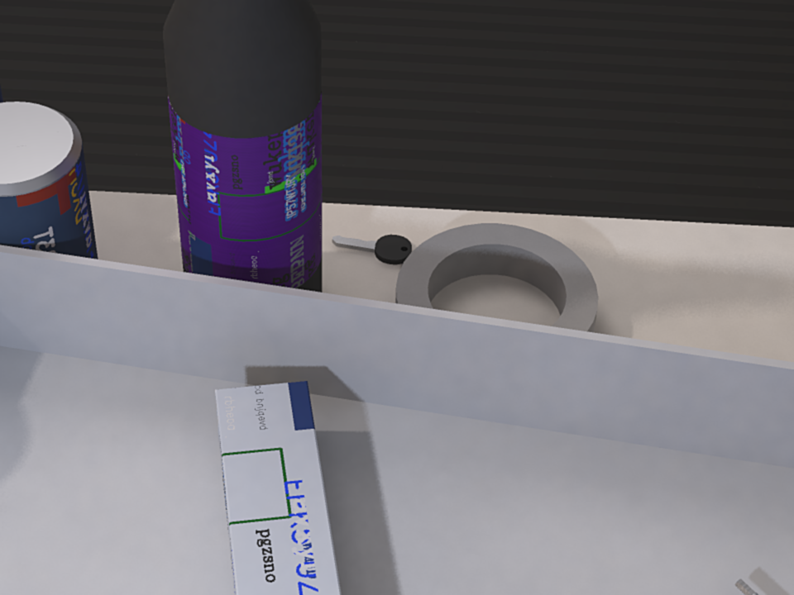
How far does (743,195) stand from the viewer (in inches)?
91.02

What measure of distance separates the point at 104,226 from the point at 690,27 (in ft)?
5.83

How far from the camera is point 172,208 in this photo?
3.232 feet

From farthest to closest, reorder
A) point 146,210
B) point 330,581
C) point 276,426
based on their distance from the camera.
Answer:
point 146,210, point 276,426, point 330,581

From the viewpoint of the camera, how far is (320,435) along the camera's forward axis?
2.824ft

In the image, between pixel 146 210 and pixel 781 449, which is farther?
pixel 146 210

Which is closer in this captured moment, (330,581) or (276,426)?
(330,581)

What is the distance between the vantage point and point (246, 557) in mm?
757

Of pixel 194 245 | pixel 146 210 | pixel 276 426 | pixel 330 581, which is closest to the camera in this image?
pixel 330 581

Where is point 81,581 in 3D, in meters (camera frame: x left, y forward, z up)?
(0.150, 0.792, -0.135)

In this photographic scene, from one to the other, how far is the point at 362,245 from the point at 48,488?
9.39 inches

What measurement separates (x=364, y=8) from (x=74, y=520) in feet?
6.14

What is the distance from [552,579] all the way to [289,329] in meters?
0.18

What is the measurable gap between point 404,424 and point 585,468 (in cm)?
9.7

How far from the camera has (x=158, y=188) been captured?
7.501 feet

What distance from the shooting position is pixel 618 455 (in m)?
0.86

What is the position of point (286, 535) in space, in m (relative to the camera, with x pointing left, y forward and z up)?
(0.051, 0.766, -0.110)

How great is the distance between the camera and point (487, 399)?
859mm

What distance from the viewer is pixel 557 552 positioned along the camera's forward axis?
812mm

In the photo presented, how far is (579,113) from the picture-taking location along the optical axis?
7.972 feet

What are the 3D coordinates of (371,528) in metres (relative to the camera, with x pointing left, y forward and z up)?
(0.012, 0.819, -0.114)

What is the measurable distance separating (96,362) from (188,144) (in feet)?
0.48
